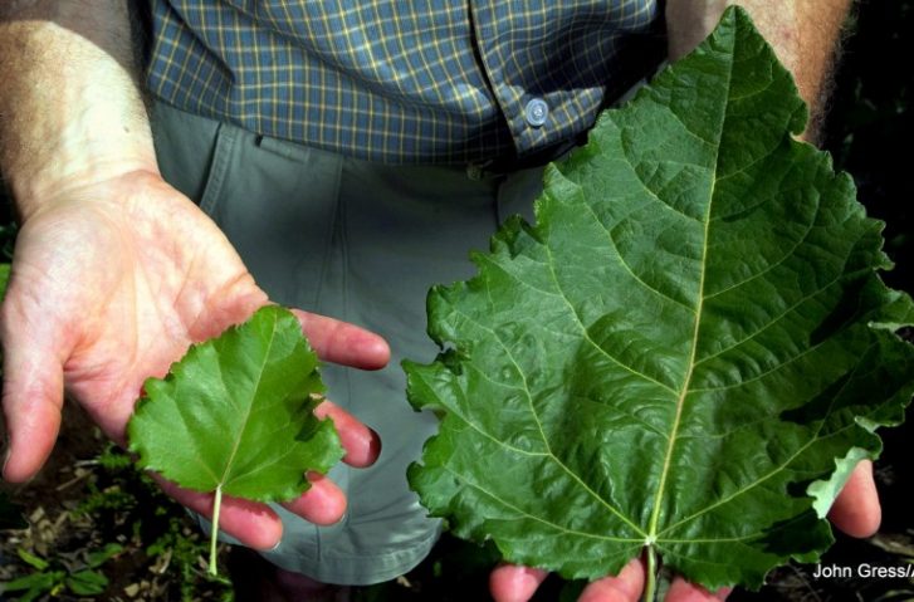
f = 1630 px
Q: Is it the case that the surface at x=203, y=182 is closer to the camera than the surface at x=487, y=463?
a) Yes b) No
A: b)
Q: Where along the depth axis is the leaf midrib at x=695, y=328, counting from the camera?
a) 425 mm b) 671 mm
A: b)
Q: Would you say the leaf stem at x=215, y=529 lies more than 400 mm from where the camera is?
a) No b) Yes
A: b)
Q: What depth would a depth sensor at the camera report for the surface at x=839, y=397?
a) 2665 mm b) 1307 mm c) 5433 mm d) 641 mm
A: d)
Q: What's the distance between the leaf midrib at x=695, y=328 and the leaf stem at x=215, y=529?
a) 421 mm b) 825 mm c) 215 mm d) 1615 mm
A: c)
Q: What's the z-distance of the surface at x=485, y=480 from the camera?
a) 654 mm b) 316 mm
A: a)
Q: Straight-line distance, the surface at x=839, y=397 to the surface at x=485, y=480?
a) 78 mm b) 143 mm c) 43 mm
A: b)
